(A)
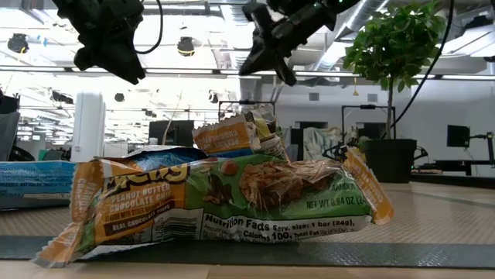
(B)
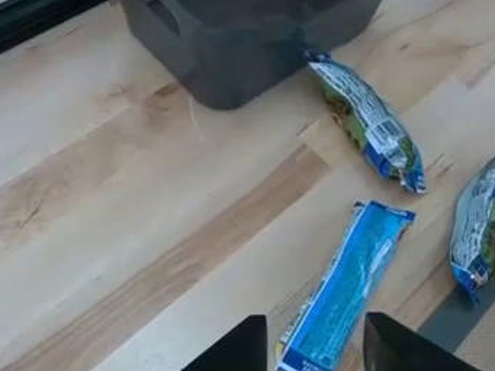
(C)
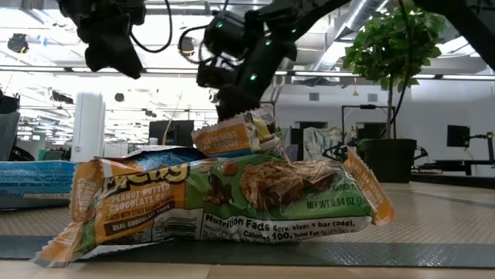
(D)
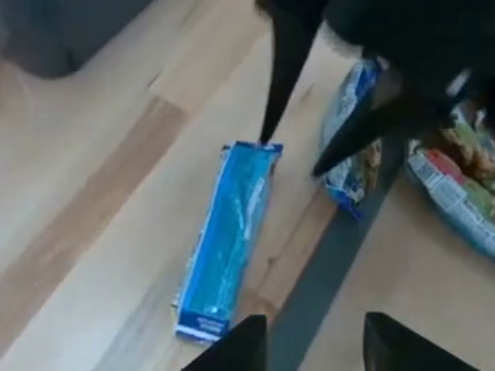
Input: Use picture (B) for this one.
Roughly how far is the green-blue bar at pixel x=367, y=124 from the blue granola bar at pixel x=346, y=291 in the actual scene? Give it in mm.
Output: That's roughly 125 mm.
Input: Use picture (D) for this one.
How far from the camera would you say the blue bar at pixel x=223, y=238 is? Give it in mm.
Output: Estimated at 275 mm.
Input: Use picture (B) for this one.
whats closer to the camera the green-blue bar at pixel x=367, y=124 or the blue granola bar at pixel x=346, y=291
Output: It's the blue granola bar.
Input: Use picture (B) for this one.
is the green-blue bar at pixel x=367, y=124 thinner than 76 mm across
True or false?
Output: true
